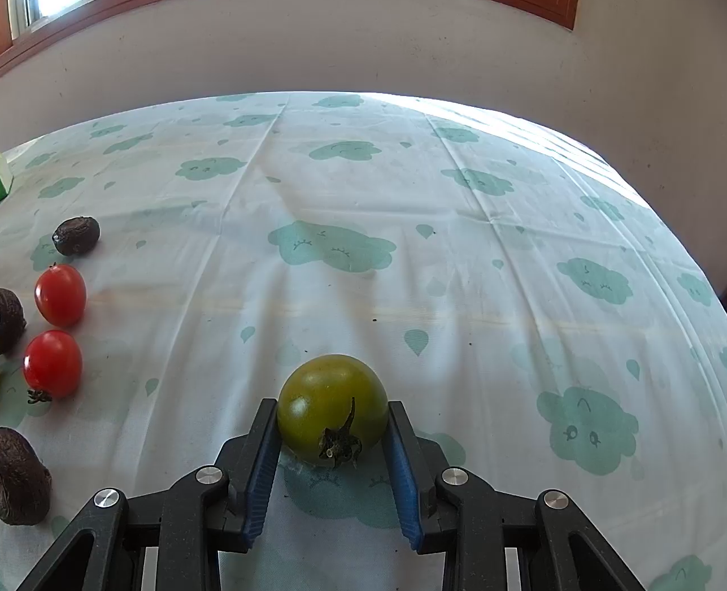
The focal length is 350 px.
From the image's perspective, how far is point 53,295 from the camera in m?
0.124

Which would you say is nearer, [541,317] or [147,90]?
[541,317]

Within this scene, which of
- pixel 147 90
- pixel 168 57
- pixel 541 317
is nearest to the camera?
pixel 541 317

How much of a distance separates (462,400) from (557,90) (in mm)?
812

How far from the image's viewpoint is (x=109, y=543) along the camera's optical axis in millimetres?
42

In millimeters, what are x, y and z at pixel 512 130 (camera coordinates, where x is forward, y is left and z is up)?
(422, -215, 235)

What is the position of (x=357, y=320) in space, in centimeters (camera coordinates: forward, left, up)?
(16.1, 0.3, -1.1)

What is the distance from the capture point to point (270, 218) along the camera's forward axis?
212 mm

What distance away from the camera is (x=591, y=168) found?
0.386 m

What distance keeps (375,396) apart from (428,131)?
34.7 centimetres

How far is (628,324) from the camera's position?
0.180 m

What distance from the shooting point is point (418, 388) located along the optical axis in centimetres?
13.9

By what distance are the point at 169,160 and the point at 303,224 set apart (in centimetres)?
18.2

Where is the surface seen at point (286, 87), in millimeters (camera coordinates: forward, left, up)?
(628, 150, 442)

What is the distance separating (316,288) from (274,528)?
11.3cm

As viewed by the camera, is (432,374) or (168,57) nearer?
(432,374)

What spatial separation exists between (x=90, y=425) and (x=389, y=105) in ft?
1.547

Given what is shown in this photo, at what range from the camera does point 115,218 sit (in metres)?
0.209

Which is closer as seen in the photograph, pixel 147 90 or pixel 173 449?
pixel 173 449

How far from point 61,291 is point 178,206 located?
0.370 ft

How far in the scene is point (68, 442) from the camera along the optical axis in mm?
98

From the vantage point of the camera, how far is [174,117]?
1.239 ft

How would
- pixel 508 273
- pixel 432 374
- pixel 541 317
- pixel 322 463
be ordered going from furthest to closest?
pixel 508 273 → pixel 541 317 → pixel 432 374 → pixel 322 463
